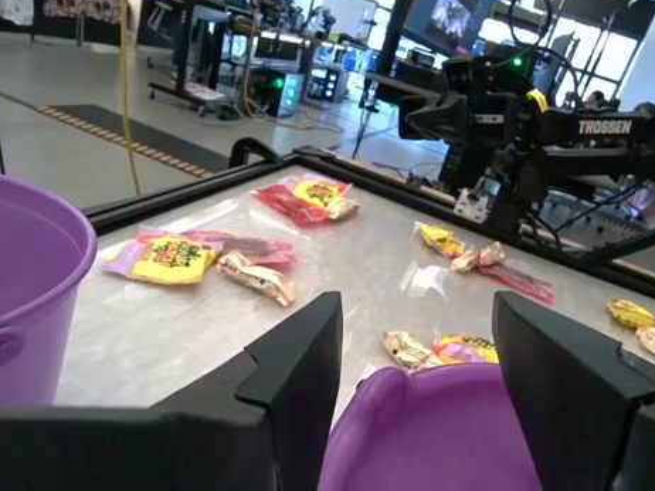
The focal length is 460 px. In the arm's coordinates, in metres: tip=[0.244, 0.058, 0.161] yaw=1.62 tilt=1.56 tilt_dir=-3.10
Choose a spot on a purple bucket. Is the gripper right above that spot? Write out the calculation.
Purple bucket: at (7, 237)
Where the gripper would land: (373, 446)
Error right in the image ≈ -0.181 m
Error up in the image ≈ 0.114 m
Image right, in the arm's axes = (cos(yaw), sin(yaw)) = (cos(1.62), sin(1.62)) = (-0.049, 0.999)
Image up, in the arm's axes = (-sin(yaw), cos(yaw)) = (-0.999, -0.049)
Move = error right × image right + error up × image up = -0.181 × (-0.049, 0.999) + 0.114 × (-0.999, -0.049) = (-0.105, -0.186) m
Goal = tip + move = (0.244, 0.058) + (-0.105, -0.186) = (0.139, -0.128) m
Distance to move = √((-0.105)² + (-0.186)²) = 0.214 m
Lined up (within 0.02 m)? 0.214 ≥ 0.02, so no
